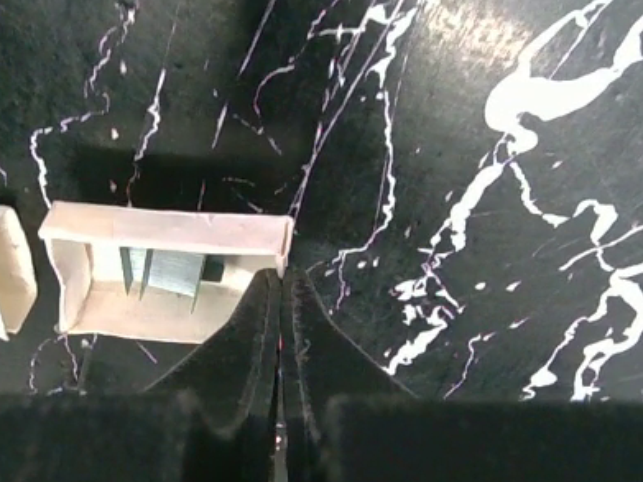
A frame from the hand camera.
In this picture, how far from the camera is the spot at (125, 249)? About 14.4 cm
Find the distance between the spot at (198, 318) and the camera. About 15.3 cm
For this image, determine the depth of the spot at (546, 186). About 15.1 cm
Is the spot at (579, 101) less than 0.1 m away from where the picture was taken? No
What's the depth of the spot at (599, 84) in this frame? About 13.5 cm
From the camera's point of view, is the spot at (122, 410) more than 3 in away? No
